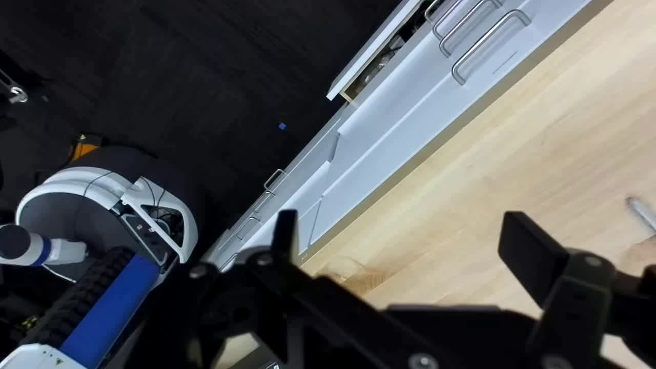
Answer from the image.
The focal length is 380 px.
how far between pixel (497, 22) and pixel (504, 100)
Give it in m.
0.178 meters
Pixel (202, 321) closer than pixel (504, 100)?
yes
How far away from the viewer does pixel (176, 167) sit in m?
1.578 meters
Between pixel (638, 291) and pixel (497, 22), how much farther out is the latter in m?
0.405 meters
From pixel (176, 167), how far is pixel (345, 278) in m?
1.223 meters
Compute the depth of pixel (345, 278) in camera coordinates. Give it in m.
0.581 meters
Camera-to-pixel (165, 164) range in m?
1.551 meters
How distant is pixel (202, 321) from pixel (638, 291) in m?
0.123 meters
